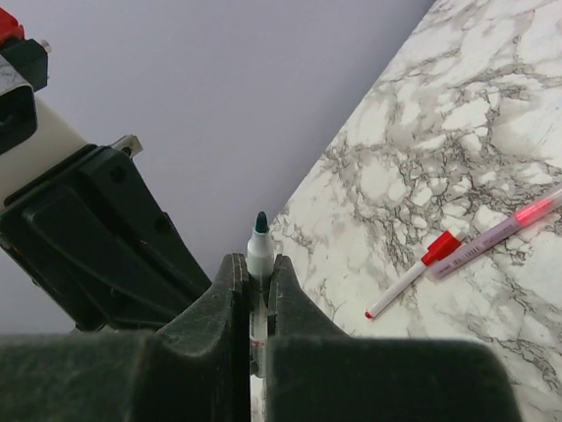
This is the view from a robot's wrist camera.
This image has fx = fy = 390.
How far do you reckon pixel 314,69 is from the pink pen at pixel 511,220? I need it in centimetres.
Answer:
About 47.1 centimetres
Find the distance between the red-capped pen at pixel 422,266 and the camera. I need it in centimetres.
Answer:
About 32.9 centimetres
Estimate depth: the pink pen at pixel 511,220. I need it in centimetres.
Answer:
About 27.8 centimetres
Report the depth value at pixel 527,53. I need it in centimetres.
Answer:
About 37.5 centimetres
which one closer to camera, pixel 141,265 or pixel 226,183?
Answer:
Pixel 141,265
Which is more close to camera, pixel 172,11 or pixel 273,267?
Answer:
Pixel 273,267
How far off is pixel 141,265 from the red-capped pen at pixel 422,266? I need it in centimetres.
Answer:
About 24.0 centimetres
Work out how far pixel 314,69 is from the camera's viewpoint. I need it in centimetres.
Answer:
About 66.2 centimetres
